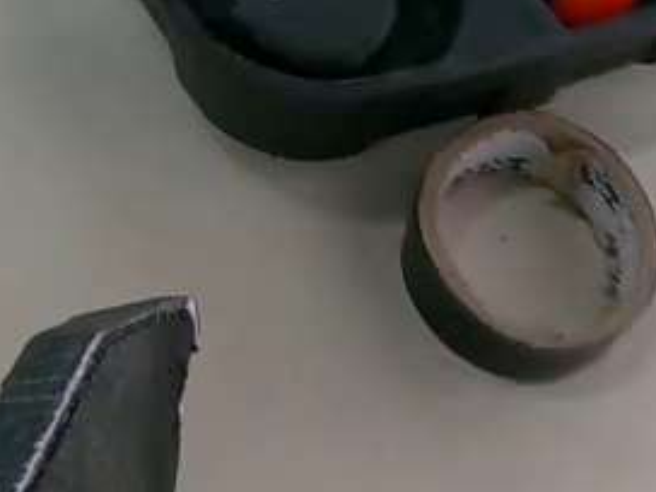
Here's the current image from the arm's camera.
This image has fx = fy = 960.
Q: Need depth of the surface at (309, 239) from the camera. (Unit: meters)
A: The depth is 0.190 m.
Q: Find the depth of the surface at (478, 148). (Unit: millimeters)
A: The depth is 184 mm.
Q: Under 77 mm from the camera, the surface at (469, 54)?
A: No
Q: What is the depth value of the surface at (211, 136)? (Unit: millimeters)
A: Its depth is about 198 mm.
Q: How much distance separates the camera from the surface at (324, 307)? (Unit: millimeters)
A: Around 183 mm.
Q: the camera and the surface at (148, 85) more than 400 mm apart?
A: No
